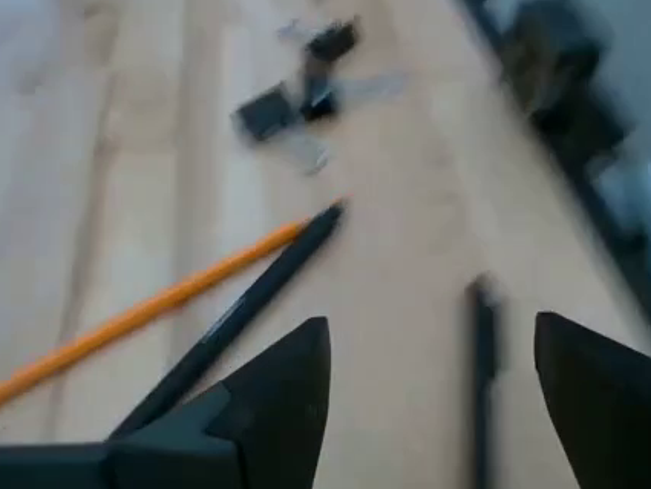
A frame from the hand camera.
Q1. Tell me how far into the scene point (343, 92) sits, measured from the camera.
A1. 28.1 cm

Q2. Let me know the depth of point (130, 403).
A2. 19.9 cm

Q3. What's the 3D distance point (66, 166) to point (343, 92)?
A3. 15.8 cm

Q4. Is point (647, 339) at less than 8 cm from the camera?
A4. no

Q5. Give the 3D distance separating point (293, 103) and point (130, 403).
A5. 16.5 cm

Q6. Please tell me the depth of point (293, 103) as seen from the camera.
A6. 27.0 cm

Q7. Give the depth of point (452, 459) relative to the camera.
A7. 16.4 cm

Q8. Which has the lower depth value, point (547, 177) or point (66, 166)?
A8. point (547, 177)

